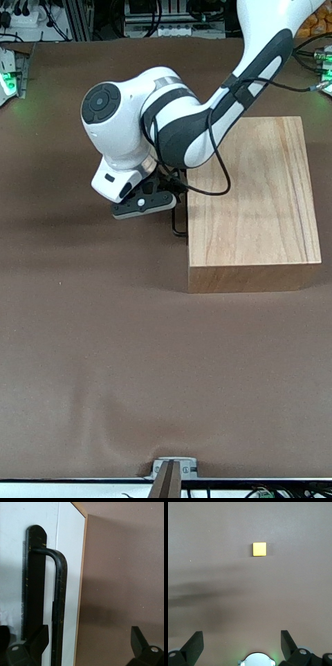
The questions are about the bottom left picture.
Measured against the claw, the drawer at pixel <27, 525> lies left.
